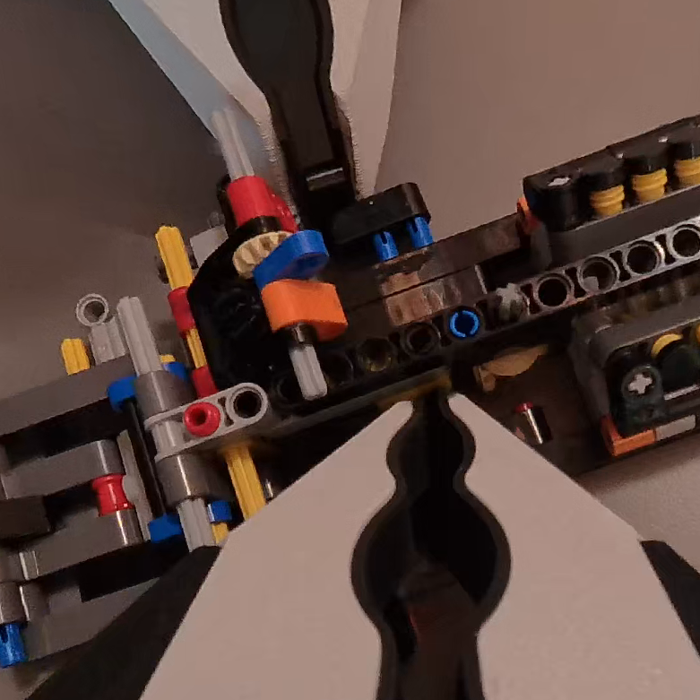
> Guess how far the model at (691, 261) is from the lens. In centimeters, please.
That's 12.1 cm.
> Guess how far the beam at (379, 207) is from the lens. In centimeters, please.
That's 15.3 cm.
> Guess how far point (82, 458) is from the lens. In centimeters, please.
That's 15.6 cm.
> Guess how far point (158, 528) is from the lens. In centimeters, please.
That's 13.5 cm.
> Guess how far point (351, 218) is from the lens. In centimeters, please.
That's 15.4 cm.
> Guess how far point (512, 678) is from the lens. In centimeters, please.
That's 7.0 cm.
